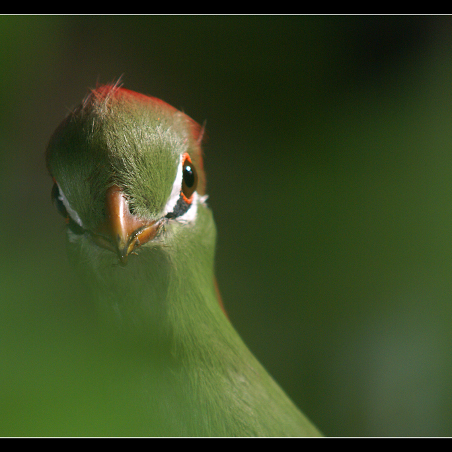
Estimate the distance from the camera to the green bird. -> 10.1 centimetres
